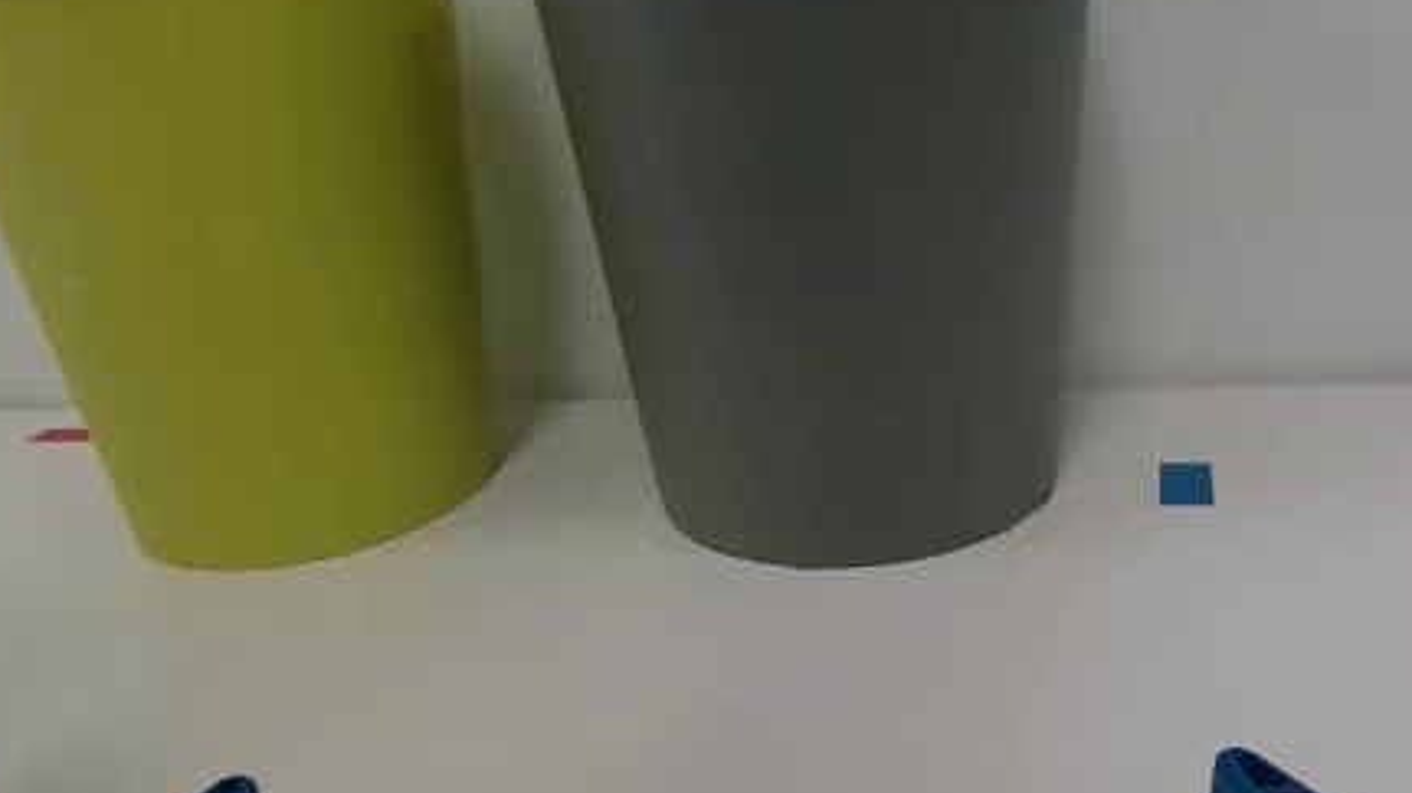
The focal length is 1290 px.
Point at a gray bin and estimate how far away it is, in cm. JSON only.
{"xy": [827, 175], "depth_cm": 38.4}
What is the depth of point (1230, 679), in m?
0.355
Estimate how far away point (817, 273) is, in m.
0.399
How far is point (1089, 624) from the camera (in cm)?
39.0
